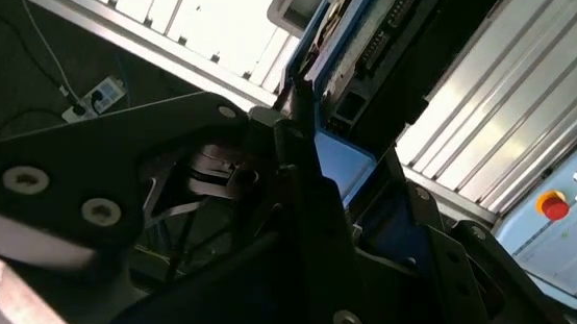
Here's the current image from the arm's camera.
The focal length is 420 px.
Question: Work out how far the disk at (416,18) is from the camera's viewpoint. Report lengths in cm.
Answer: 10.5

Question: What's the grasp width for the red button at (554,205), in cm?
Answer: 3.9

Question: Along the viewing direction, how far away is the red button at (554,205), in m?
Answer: 0.512

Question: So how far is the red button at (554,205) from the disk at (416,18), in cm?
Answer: 50.4

